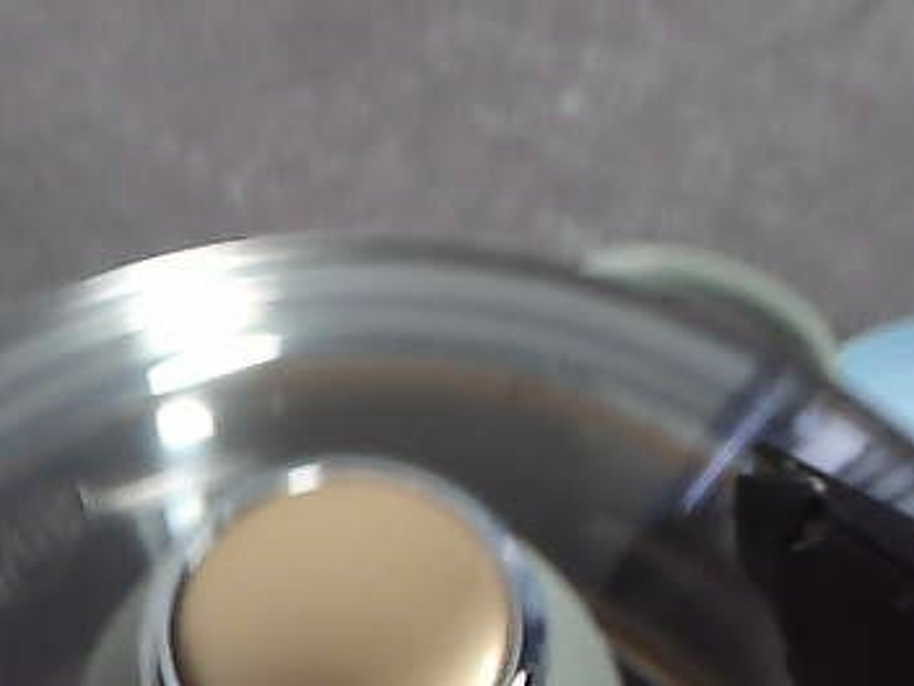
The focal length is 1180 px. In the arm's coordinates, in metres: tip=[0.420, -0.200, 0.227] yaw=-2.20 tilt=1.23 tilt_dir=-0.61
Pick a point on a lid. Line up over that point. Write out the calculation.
Lid: at (102, 419)
Going straight down, the gripper lands at: (367, 638)
Offset right in the picture: about -0.056 m
Offset up in the picture: about 0.088 m
Picture right, in the arm's axes = (cos(yaw), sin(yaw)) = (cos(-2.20), sin(-2.20)) = (-0.589, -0.808)
Picture up, in the arm's axes = (-sin(yaw), cos(yaw)) = (0.808, -0.589)
Move = offset right * picture right + offset up * picture up = -0.056 * (-0.589, -0.808) + 0.088 * (0.808, -0.589) = (0.104, -0.007) m
Target = tip + move = (0.420, -0.200) + (0.104, -0.007) = (0.524, -0.207) m
Distance to move = sqrt(0.104^2 + (-0.007)^2) = 0.104 m
Already lined up (within 0.02 m)? 0.104 >= 0.02, so no
